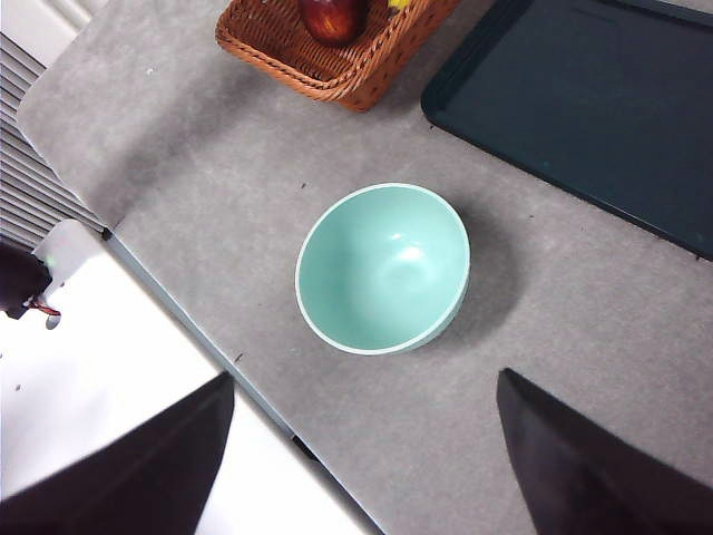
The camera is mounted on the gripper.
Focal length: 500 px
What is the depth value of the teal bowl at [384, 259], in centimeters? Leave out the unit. 37.6
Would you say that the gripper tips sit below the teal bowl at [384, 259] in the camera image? yes
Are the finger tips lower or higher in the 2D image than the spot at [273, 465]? higher
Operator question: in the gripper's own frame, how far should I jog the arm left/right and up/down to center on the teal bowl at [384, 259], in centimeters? 1.4 right, 5.9 down
